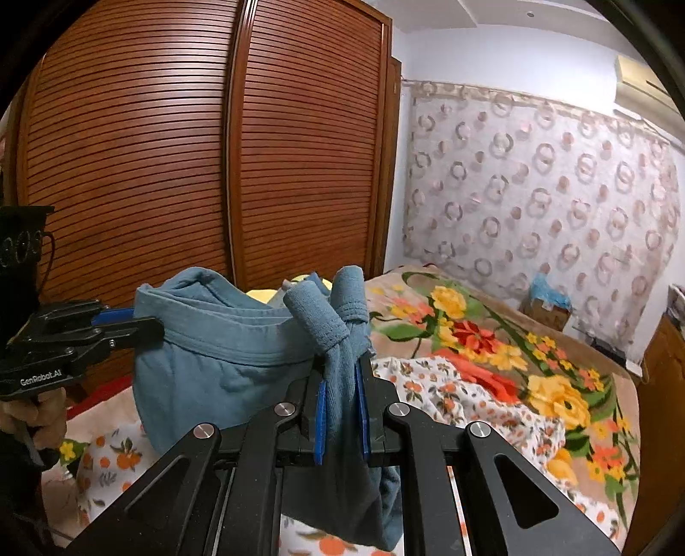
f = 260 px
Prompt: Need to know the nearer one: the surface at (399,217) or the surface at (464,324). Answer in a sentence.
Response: It looks like the surface at (464,324) is nearer.

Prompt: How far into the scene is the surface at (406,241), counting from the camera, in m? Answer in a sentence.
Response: It's about 2.23m away.

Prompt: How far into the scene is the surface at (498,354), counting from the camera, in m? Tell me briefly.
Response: Approximately 0.88m.

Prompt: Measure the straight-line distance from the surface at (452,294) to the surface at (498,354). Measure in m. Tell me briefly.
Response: Approximately 0.42m.

